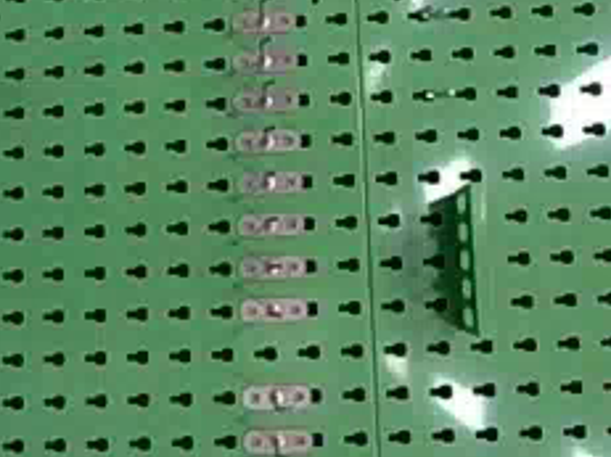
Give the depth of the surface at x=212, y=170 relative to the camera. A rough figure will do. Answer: It's roughly 0.68 metres from the lens.
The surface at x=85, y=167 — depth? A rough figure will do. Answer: The surface at x=85, y=167 sits about 0.67 metres away.
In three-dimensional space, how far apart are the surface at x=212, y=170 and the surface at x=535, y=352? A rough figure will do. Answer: Somewhere around 0.43 metres.
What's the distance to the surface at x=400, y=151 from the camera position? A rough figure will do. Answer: The surface at x=400, y=151 sits about 0.69 metres away.
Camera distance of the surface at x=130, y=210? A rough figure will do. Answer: It's roughly 0.67 metres from the lens.
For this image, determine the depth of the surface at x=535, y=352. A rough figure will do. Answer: Somewhere near 0.68 metres.
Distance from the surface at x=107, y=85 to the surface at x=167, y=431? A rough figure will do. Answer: Straight line: 0.42 metres.
